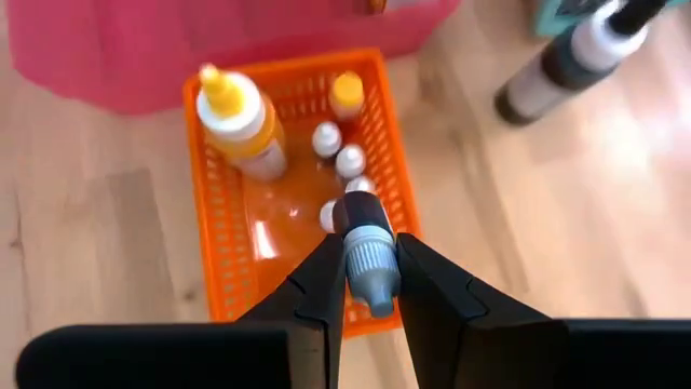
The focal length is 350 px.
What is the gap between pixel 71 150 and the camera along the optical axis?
23.9 cm

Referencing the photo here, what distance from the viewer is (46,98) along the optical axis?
9.62 inches

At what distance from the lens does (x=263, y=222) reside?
0.235 metres

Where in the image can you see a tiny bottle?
(367,251)

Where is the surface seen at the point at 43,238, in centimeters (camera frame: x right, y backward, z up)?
(-19.8, -22.9, -3.1)

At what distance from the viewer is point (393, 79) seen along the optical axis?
0.851ft

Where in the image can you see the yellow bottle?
(242, 115)

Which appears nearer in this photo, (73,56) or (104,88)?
(104,88)

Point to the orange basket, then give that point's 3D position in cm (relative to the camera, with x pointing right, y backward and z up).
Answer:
(221,269), at (-6.5, -18.6, -4.1)

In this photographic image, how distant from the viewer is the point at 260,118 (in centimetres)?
15.3

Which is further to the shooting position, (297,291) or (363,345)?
(363,345)

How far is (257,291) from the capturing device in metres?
0.225

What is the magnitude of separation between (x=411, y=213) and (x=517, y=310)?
126mm

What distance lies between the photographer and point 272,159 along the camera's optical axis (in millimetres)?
193

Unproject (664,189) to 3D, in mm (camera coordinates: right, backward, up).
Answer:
(234, -253, 2)

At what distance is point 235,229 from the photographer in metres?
0.213

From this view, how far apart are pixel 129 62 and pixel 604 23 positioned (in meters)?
0.293

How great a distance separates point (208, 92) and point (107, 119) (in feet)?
0.526

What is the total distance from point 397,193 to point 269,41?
0.356 feet

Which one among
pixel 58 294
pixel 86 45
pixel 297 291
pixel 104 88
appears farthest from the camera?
pixel 86 45
